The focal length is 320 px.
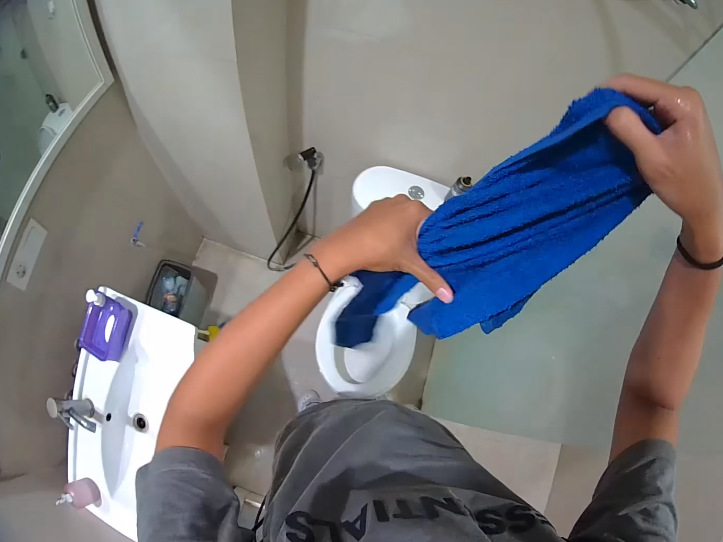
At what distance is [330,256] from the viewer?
12.26 inches

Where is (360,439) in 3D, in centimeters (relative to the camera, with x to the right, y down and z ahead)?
(-0.7, 20.1, 35.0)

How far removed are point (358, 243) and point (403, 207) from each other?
0.062m

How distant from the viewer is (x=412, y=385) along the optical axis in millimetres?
1522

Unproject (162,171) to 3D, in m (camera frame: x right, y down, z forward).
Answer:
(-0.769, -0.375, 1.020)

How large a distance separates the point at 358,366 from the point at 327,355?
157 millimetres

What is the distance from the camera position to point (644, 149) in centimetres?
12.3

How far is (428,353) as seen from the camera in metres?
1.545

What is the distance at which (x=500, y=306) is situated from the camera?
30.0cm

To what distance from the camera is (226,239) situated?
1.421 m

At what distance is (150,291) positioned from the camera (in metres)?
1.185

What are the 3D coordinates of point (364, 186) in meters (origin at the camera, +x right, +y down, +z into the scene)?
(0.006, -0.246, 0.922)

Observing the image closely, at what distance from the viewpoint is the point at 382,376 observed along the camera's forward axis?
1.159 m

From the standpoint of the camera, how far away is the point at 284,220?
4.625 feet
